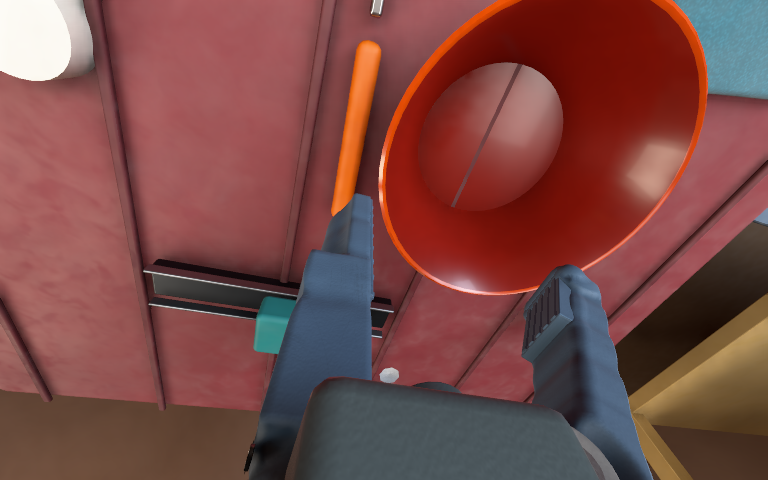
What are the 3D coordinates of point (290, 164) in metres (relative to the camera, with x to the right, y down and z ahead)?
(-0.092, -0.074, 0.288)

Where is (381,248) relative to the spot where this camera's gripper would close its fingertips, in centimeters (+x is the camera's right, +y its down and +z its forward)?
(0.6, 1.8, 20.0)

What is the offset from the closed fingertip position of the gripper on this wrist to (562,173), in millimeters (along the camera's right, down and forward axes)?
(185, -58, 139)

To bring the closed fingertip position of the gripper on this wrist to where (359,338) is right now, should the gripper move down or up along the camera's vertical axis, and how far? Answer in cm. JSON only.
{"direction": "down", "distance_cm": 3.1}

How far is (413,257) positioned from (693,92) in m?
0.212

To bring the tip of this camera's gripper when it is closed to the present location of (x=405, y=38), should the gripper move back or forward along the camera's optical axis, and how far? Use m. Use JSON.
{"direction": "forward", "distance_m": 0.088}

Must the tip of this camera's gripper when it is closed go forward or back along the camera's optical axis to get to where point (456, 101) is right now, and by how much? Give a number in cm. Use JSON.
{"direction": "forward", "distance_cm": 10.9}

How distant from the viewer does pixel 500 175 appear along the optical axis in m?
0.301

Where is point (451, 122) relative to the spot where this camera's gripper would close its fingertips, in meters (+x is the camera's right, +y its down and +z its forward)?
(0.071, -0.100, 0.118)

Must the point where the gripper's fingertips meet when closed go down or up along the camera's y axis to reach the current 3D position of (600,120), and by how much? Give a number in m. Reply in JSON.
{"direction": "up", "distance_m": 0.093}

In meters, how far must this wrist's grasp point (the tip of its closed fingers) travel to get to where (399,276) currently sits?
0.234

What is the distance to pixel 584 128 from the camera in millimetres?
262

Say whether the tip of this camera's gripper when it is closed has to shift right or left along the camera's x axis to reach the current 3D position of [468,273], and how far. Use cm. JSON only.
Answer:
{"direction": "right", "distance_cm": 8.9}

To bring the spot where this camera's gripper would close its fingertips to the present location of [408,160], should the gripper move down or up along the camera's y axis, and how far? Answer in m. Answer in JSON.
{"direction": "up", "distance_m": 0.063}

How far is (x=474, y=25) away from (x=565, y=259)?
0.692 feet

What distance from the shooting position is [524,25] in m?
0.191

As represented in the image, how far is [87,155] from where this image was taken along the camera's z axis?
0.887 feet

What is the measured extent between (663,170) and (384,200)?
213 mm

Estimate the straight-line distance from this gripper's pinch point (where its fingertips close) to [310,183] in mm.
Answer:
171

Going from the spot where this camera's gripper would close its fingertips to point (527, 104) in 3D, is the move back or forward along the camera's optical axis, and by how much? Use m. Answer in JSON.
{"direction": "forward", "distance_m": 0.114}
